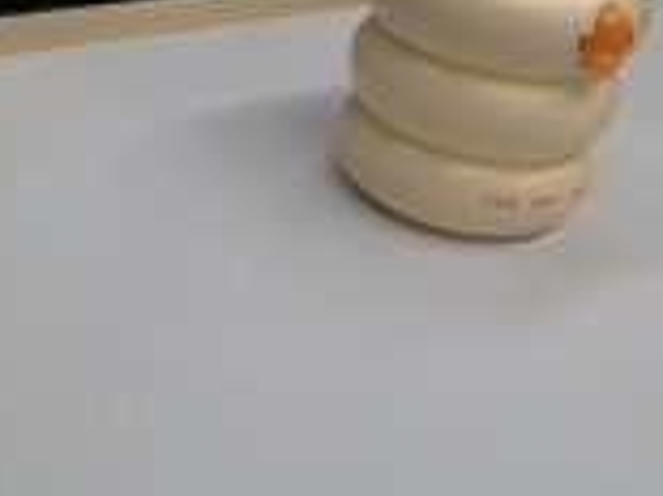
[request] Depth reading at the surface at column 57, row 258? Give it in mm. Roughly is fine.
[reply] 303
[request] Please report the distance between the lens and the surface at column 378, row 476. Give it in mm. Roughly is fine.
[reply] 249
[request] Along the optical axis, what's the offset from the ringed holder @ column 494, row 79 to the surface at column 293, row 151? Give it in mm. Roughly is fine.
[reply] 74
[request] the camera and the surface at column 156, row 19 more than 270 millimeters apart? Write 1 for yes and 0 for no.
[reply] 1
